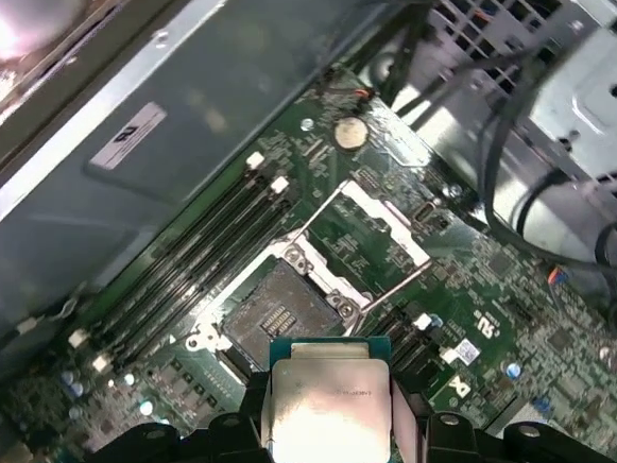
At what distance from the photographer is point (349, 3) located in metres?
0.216

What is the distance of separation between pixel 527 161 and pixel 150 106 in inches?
9.35

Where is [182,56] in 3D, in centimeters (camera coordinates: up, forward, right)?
(5.1, 12.3, -3.7)

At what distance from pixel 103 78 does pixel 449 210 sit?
208 millimetres

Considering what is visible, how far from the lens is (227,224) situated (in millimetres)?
261

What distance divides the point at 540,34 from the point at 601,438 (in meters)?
0.238

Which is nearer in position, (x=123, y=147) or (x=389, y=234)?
(x=123, y=147)

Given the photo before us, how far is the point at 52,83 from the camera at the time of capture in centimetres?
11.3

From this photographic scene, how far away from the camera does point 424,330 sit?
248 millimetres

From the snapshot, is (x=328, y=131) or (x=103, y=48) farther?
(x=328, y=131)

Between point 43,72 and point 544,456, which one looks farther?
point 43,72

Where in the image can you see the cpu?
[325, 409]

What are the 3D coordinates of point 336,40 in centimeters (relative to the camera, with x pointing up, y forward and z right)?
(11.1, 24.4, 1.6)

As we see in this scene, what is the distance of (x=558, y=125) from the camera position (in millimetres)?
181

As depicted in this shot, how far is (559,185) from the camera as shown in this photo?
0.900ft

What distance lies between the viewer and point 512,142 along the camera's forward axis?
0.277 meters

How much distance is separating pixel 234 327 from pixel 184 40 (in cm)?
17.8

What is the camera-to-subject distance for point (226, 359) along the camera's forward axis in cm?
25.7
